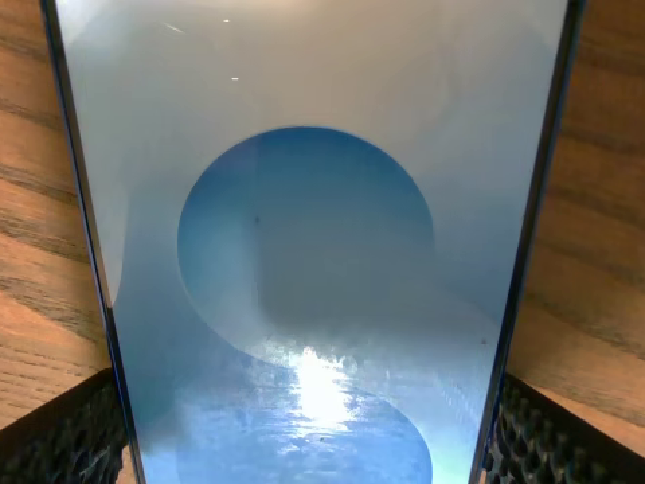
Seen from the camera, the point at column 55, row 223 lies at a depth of 3.1 inches.
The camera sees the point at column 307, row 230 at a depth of 3.0 inches.
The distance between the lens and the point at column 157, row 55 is 2.6 inches.
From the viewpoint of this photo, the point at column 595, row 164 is 3.1 inches away.
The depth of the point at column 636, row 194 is 3.2 inches.
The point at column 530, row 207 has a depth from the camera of 3.0 inches.
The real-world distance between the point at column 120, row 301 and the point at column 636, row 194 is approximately 3.8 inches.
